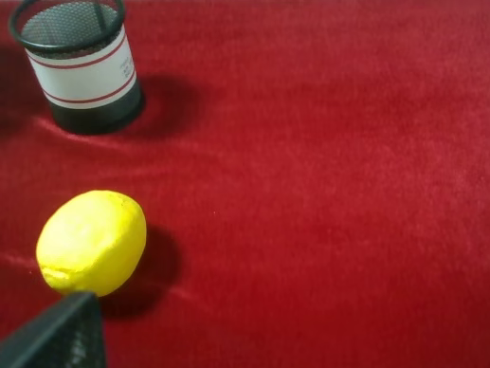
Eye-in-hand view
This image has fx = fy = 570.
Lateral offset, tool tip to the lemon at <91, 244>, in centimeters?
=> 13.9 centimeters left to line up with the lemon at <91, 244>.
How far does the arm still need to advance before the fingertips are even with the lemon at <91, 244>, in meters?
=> Around 0.228 meters forward.
